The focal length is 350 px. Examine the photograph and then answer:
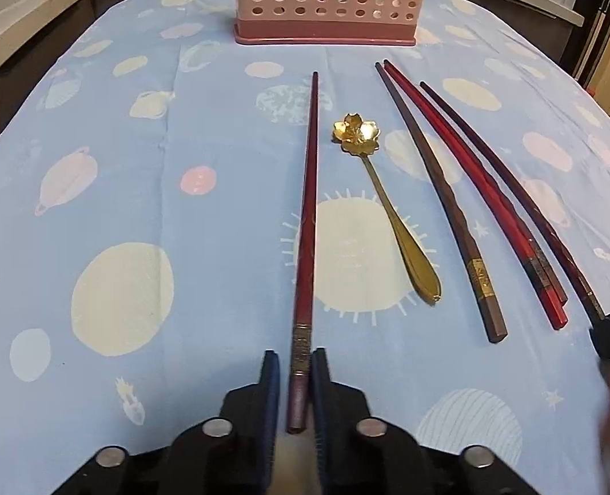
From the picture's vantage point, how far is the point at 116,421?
0.106m

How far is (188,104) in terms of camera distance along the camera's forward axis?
217 mm

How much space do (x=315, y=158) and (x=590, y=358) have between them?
185 millimetres

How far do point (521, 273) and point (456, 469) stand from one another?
0.126 metres

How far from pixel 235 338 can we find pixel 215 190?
3.10 inches

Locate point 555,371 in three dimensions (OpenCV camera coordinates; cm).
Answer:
(11.8, 5.5, 12.6)

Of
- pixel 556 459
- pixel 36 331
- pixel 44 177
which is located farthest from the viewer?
pixel 44 177

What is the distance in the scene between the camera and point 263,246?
0.508 ft

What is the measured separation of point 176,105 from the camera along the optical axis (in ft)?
0.712

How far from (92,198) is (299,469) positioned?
167mm

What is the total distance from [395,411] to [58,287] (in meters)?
0.157

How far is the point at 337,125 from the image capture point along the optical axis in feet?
0.641

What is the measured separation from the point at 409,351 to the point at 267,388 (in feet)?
0.205

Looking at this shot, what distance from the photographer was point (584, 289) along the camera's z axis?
0.152 m

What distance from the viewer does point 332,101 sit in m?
0.226

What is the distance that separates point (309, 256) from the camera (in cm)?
15.2

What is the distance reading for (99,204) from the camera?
0.541 feet

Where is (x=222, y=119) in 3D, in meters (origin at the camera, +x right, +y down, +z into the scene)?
(-0.051, -0.081, 0.208)

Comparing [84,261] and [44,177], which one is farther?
[44,177]

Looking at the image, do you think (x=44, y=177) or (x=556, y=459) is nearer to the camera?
(x=556, y=459)

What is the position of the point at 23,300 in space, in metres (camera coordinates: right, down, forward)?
(-0.137, 0.024, 0.129)

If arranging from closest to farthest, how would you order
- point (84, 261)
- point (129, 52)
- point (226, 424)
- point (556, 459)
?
1. point (226, 424)
2. point (556, 459)
3. point (84, 261)
4. point (129, 52)

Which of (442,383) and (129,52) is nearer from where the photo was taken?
(442,383)
